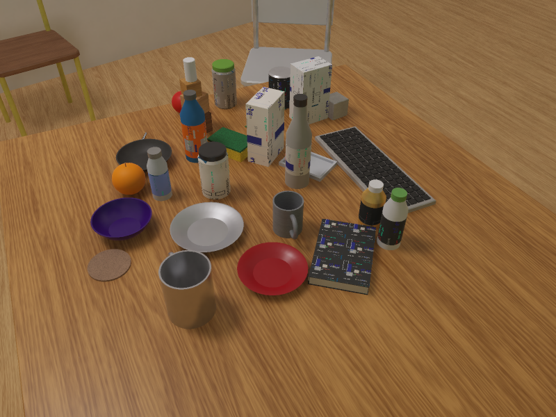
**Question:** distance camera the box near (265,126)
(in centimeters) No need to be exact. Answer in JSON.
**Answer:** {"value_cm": 116}

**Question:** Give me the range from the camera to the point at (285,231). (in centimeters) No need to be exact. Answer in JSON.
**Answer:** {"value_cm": 103}

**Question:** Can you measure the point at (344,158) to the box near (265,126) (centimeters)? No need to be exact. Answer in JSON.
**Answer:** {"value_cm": 23}

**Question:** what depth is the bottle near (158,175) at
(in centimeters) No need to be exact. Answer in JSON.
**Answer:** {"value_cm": 108}

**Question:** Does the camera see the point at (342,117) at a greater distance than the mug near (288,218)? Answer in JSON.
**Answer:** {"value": true}

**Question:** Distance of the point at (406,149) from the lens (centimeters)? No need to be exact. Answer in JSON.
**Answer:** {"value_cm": 130}

